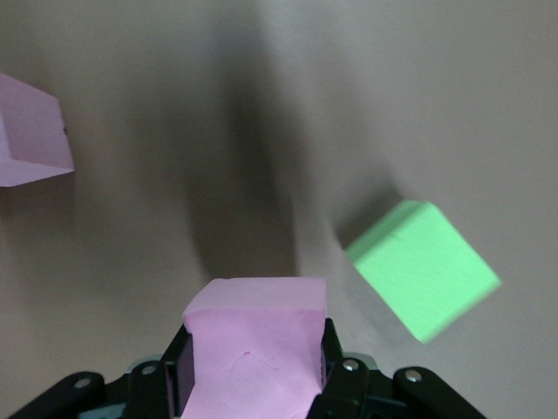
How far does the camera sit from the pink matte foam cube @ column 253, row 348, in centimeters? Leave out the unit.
13.1
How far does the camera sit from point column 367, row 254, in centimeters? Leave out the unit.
20.4
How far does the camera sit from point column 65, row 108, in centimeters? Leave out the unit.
27.3
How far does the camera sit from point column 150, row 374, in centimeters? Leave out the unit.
11.0
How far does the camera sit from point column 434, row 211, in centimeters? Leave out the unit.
19.7
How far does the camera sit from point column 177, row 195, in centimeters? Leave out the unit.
26.8
